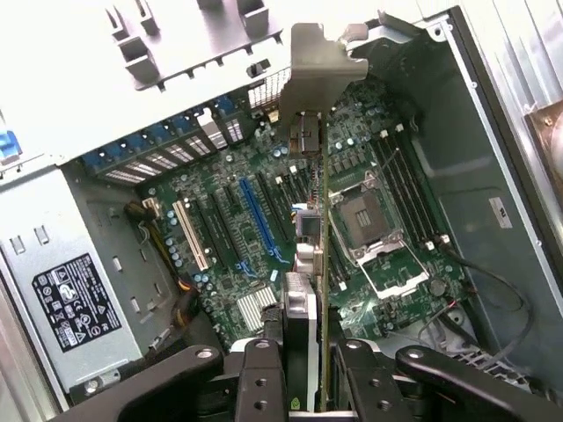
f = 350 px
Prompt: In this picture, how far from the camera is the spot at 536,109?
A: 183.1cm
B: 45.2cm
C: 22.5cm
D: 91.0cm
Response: B

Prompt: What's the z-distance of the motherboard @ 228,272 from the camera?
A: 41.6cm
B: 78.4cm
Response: A

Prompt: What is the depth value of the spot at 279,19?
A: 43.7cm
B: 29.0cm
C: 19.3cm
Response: A

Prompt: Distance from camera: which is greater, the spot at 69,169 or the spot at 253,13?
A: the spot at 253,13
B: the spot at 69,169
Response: A

